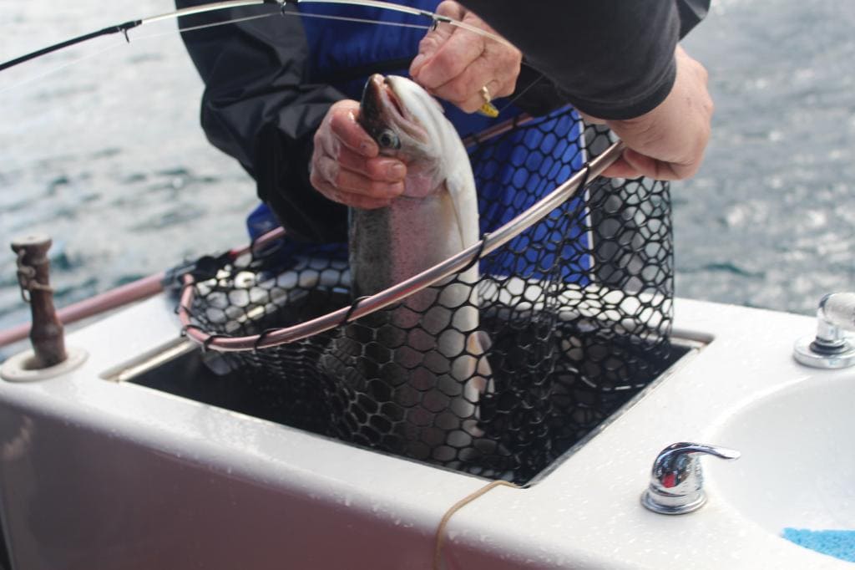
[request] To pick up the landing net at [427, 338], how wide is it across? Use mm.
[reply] About 457 millimeters
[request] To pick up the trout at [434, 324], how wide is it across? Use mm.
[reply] About 125 millimeters
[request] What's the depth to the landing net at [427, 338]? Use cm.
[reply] About 144.5 centimeters
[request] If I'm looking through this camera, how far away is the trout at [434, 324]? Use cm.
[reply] About 143.5 centimeters
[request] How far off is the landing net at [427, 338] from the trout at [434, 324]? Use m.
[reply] About 0.019 meters
